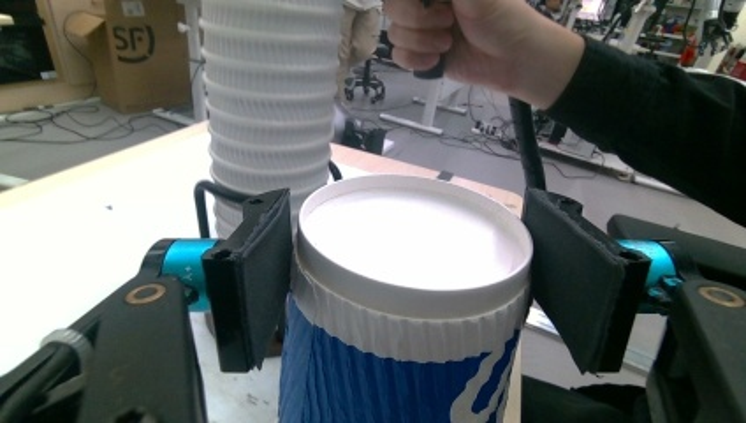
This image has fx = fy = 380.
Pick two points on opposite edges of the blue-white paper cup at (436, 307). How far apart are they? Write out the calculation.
Physical span ≈ 5.3 cm
Edges: (293, 294), (523, 315)
Apparent span = √((523 - 293)² + (315 - 294)²) = 231 px
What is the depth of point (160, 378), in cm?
5.0
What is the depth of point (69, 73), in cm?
229.0
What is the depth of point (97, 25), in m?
2.070
